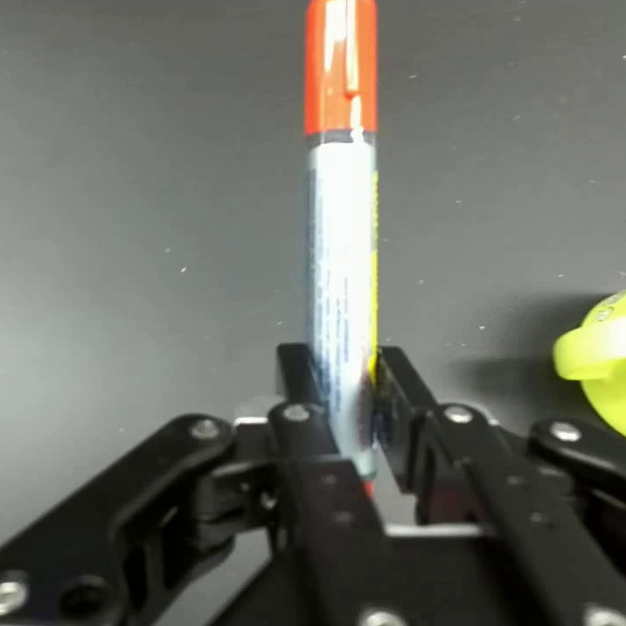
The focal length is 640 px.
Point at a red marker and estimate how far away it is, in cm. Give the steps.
Pixel: (340, 68)
Endpoints: (308, 238), (375, 238)
Span in the image = 375 - 308 = 67 px
True span: about 1.7 cm
Distance = focal length * true span / span in the image = 640 * 1.7 / 67 = 16.2 cm
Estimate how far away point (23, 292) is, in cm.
30.7
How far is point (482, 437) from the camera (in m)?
0.120
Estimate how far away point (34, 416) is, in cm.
29.3
